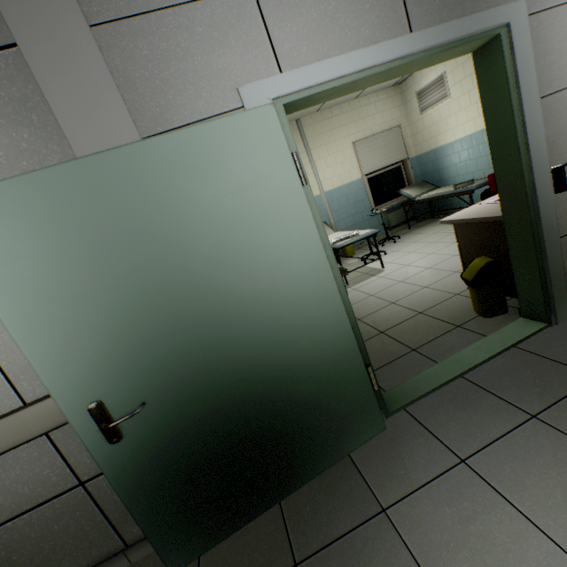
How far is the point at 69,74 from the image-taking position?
1244 millimetres

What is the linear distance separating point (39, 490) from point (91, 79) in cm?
207

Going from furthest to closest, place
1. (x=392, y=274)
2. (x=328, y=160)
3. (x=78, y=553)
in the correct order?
(x=328, y=160) → (x=392, y=274) → (x=78, y=553)

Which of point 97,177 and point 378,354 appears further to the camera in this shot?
point 378,354

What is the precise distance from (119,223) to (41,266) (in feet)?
1.13

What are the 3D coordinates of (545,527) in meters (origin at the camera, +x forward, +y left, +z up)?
(1.16, -1.07, -1.00)

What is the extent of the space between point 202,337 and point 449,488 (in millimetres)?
1447

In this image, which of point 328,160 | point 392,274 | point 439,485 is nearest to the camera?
point 439,485

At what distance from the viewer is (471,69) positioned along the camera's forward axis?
5.21 meters

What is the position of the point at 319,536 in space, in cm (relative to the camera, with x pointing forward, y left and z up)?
(144, -18, -128)

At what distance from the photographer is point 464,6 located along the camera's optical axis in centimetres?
166

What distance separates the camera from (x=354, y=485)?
1.61 meters

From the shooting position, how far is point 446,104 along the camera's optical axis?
5953 mm

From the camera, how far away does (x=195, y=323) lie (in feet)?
4.54

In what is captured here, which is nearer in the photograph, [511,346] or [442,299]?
[511,346]

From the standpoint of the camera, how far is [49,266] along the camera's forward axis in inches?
46.0

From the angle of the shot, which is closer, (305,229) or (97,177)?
(97,177)

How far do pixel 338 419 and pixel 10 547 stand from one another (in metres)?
1.90

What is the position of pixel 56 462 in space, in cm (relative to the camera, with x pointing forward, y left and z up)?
(150, 120, -95)

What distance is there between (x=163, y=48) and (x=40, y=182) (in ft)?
2.75

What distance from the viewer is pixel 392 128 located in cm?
685

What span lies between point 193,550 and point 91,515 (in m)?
0.61

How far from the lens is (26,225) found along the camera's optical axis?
3.70ft
